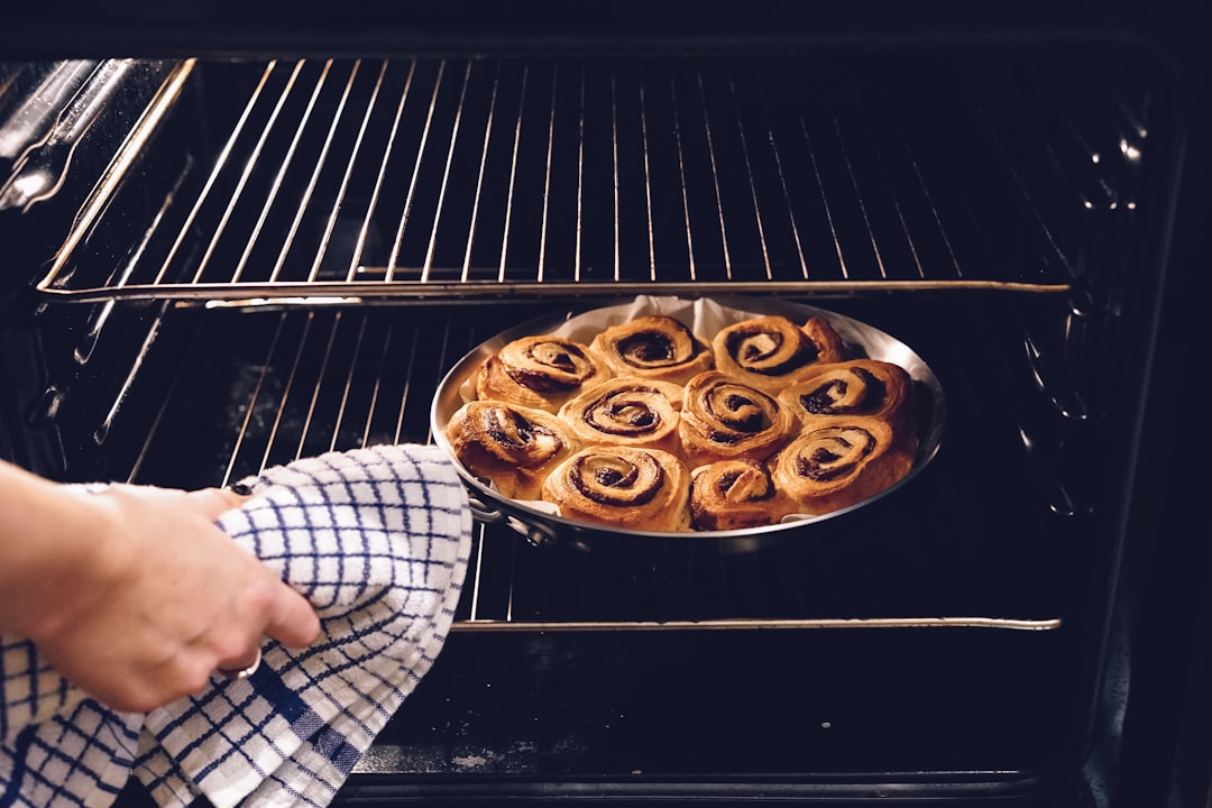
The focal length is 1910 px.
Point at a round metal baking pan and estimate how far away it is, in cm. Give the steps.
Pixel: (692, 315)
Opposite edges: (434, 439), (936, 380)
Size in the image = sqrt((936 - 434)**2 + (439 - 380)**2) = 505 px
True size ~ 25.0 cm
Depth = focal length * true size / size in the image = 1910 * 25.0 / 505 = 94.6 cm
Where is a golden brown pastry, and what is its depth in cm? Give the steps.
Pixel: (622, 488)
Opposite edges: (544, 481), (688, 496)
Size in the image = sqrt((688 - 544)**2 + (496 - 481)**2) = 145 px
True size ~ 6.6 cm
Depth = focal length * true size / size in the image = 1910 * 6.6 / 145 = 86.9 cm
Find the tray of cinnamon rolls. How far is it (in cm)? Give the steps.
Pixel: (686, 420)
Opposite edges: (435, 430), (944, 409)
Size in the image = sqrt((944 - 435)**2 + (430 - 409)**2) = 509 px
True size ~ 24.4 cm
Depth = focal length * true size / size in the image = 1910 * 24.4 / 509 = 91.6 cm
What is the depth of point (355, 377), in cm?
103.7
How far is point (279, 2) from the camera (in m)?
0.671
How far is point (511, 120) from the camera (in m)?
1.044
